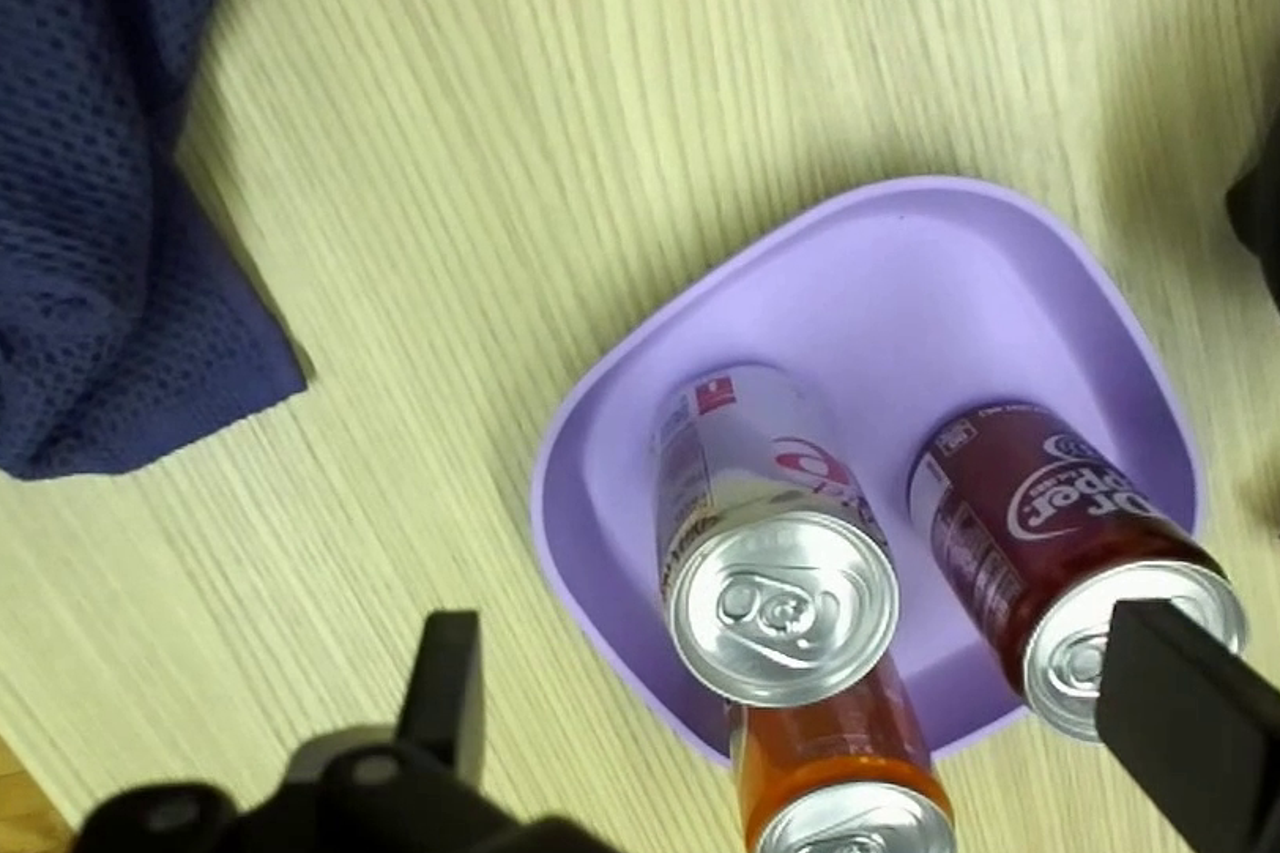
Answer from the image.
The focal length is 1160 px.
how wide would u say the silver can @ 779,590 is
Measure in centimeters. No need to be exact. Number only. 5
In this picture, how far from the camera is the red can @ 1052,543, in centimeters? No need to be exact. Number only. 29
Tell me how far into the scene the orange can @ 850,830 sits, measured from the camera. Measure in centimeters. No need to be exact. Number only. 30
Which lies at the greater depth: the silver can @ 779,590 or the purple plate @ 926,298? purple plate
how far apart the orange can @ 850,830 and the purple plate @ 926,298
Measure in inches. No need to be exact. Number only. 6
